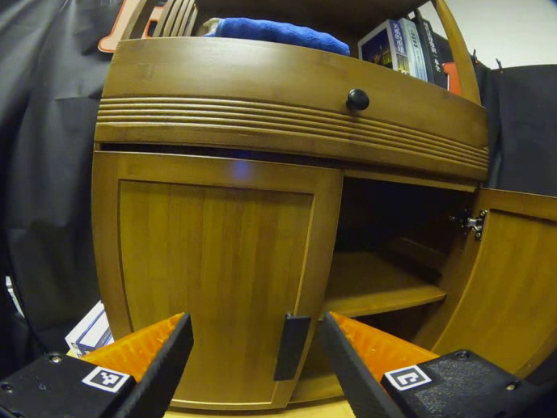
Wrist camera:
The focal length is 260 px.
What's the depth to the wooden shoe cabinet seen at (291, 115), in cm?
About 24.8 cm.
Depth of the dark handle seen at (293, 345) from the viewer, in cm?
Maybe 29.9 cm.
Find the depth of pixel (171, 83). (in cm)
Close to 22.0 cm.
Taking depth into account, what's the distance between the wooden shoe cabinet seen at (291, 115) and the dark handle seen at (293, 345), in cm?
Just about 31.8 cm.
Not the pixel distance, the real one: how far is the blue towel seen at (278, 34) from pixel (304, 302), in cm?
Estimated: 38.3 cm.
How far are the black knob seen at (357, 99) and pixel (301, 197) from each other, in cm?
roughly 13.7 cm
